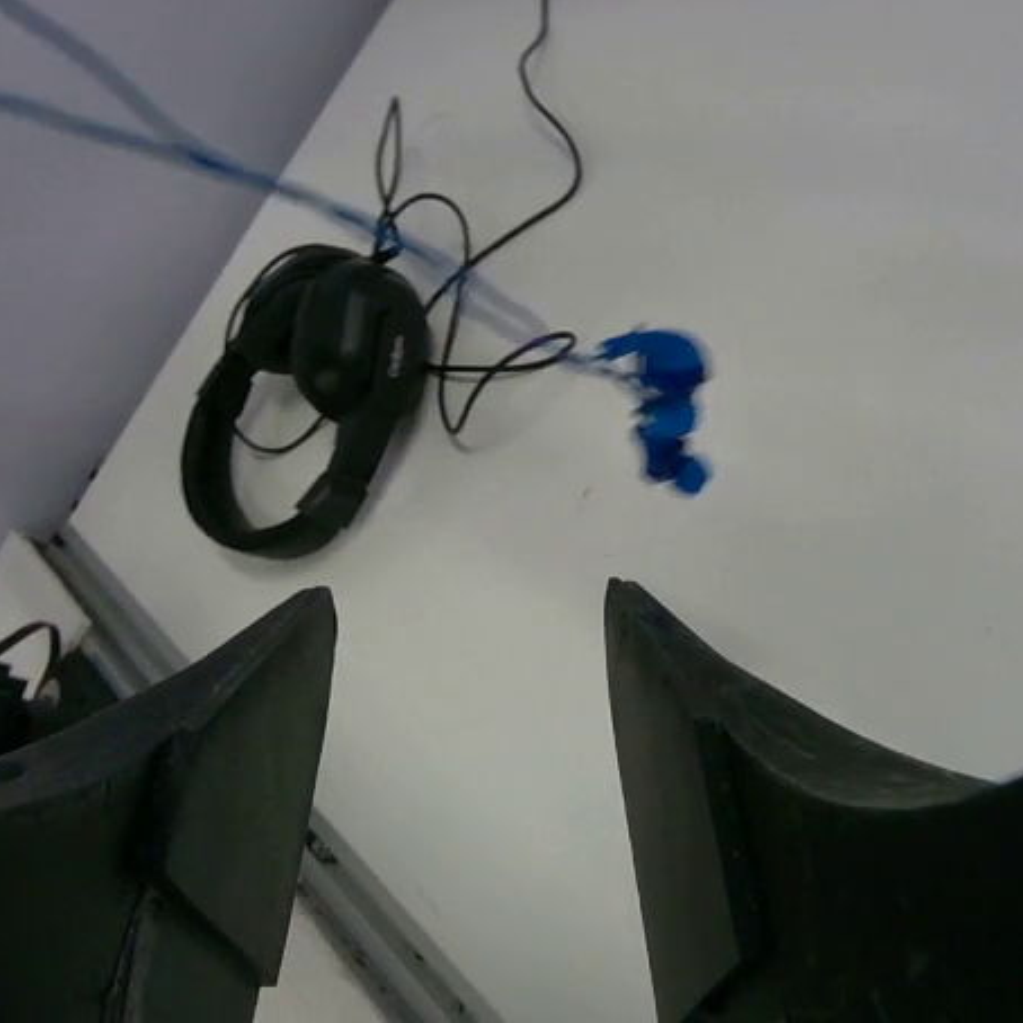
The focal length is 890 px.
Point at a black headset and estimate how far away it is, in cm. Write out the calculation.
Pixel: (332, 318)
Opposite edges: (236, 549), (374, 258)
Apparent span = sqrt((374 - 236)^2 + (549 - 258)^2) = 322 px
Actual span ≈ 17.2 cm
Distance = focal length * actual span / apparent span = 890 * 17.2 / 322 = 47.5 cm
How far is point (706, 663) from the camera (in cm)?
10.5
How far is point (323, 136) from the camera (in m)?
0.683
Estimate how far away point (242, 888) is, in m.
0.096
